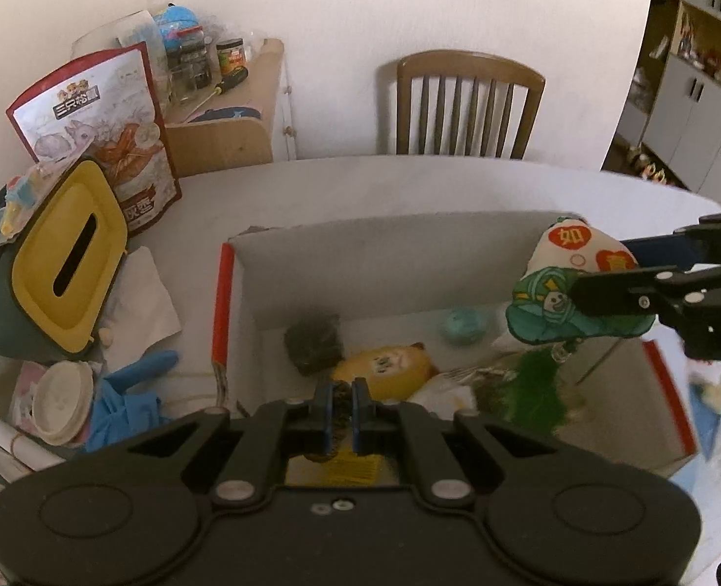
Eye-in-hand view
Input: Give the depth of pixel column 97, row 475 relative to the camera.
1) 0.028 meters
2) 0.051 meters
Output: 2) 0.051 meters
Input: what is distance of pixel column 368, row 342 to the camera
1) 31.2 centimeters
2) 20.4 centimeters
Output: 1) 31.2 centimeters
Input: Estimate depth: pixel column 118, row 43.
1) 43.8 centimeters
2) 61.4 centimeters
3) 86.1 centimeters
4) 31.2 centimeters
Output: 1) 43.8 centimeters
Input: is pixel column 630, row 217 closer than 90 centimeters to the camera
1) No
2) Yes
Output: 2) Yes
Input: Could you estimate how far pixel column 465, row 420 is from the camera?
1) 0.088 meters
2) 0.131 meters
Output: 1) 0.088 meters
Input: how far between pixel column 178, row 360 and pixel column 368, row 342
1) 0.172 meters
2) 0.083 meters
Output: 1) 0.172 meters
